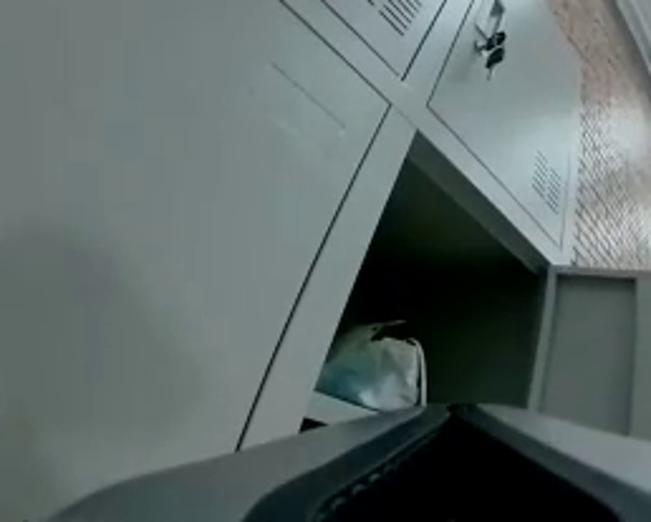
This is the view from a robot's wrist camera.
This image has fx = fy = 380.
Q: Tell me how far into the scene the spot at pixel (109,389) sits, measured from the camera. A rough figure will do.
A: around 169 millimeters
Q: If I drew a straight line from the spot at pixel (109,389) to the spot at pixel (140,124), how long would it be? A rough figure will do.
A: around 123 millimeters
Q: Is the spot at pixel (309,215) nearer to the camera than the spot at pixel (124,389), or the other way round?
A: the spot at pixel (124,389)
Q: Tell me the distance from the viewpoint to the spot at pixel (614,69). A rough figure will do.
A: around 1945 millimeters
